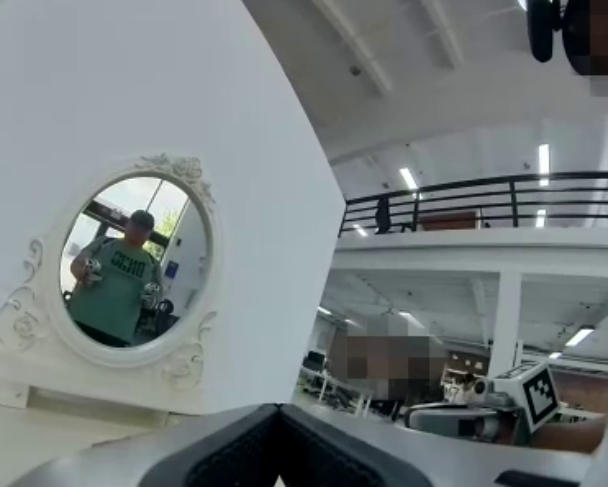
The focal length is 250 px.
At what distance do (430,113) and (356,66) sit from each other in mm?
1607

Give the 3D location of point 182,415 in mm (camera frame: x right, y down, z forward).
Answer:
(-432, 609, 689)

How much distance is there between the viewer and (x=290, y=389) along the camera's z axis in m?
1.129

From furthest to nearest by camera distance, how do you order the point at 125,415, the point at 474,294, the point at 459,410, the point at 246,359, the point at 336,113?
the point at 336,113
the point at 474,294
the point at 246,359
the point at 125,415
the point at 459,410

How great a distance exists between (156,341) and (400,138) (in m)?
5.238

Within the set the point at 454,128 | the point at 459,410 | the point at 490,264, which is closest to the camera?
the point at 459,410

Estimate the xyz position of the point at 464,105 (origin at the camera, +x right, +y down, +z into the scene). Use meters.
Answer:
(2.978, -2.630, 4.027)

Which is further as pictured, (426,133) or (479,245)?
(426,133)

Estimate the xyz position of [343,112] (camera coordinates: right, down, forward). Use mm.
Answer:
(813, -2676, 4847)

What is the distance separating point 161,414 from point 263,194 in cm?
94.1

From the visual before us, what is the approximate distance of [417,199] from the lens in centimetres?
356.9

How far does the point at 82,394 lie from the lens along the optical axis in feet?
1.537

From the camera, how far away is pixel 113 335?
59.8cm

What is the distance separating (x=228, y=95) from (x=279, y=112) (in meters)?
0.293

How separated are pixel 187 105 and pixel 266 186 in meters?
0.447

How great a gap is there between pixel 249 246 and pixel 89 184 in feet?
1.977

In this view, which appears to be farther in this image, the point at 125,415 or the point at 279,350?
the point at 279,350

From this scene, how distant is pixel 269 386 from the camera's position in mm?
1021

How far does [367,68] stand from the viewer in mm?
4063

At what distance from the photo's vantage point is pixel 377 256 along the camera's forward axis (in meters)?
3.463

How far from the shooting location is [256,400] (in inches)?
37.56

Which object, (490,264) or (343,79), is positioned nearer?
(490,264)

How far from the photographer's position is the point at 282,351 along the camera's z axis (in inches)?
43.15
